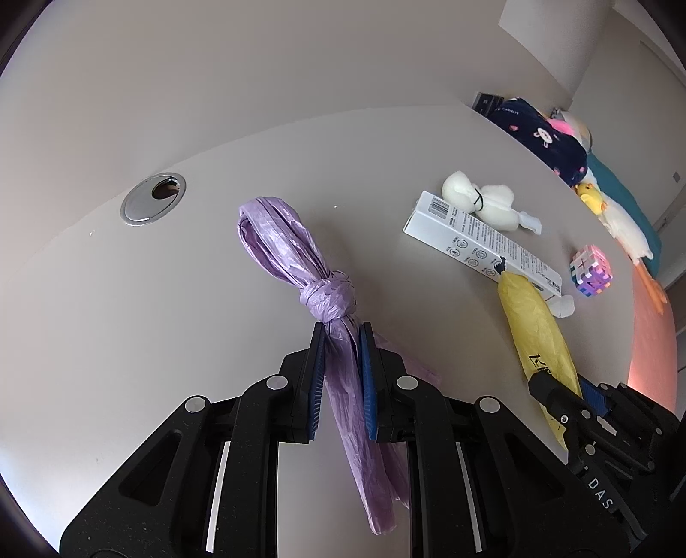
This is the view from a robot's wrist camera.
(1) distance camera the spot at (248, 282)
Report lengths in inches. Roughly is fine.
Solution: 6 inches
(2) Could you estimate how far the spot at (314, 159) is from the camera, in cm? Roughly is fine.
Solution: 23 centimeters
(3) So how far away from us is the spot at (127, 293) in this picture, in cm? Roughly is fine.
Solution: 13 centimeters
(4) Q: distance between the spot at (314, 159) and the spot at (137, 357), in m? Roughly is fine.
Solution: 0.21 meters
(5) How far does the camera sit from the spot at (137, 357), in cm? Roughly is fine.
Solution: 11 centimeters
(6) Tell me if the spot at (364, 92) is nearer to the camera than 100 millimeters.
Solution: no
